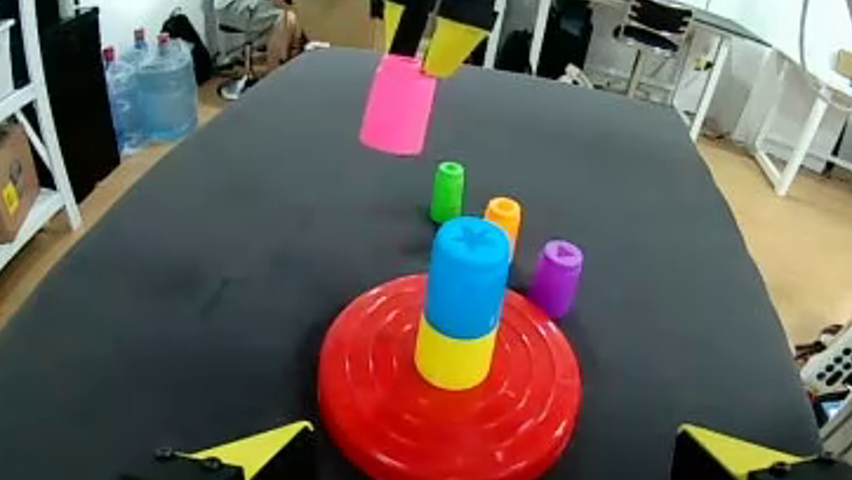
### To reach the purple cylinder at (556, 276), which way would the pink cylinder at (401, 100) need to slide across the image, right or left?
Right

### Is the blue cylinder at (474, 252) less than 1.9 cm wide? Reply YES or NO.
NO

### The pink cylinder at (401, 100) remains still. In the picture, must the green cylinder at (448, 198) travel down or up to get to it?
Up

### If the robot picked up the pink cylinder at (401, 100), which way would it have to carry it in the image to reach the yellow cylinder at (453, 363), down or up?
Down

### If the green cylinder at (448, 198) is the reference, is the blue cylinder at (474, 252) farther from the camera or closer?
Closer

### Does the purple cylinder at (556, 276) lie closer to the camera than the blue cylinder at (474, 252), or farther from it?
Farther

